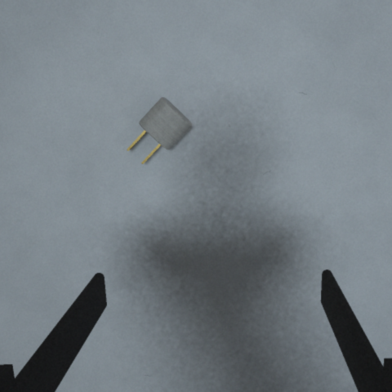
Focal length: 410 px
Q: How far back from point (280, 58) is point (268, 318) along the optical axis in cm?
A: Approx. 4.9 cm.
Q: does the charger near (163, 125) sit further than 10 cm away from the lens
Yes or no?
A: Yes.
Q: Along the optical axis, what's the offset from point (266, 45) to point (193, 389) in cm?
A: Approx. 7.0 cm.
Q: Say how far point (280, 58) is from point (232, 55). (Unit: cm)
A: Approx. 3.2 cm.
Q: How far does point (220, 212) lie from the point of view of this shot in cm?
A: Approx. 29.8 cm.
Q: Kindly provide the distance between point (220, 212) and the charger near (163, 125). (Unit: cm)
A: Approx. 7.5 cm.
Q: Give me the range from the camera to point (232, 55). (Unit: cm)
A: Approx. 27.1 cm.
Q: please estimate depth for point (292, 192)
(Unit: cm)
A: Approx. 29.1 cm.
